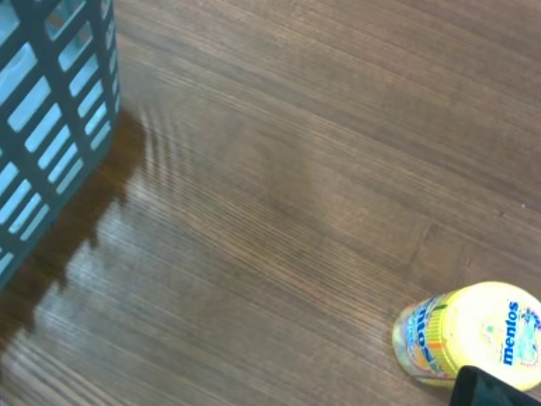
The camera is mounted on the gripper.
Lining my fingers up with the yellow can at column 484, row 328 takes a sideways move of 13.3 centimeters right.
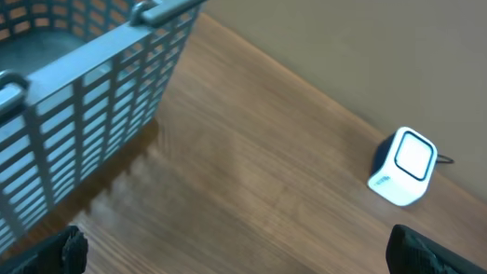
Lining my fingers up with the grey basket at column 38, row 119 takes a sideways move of 12.5 centimeters left.
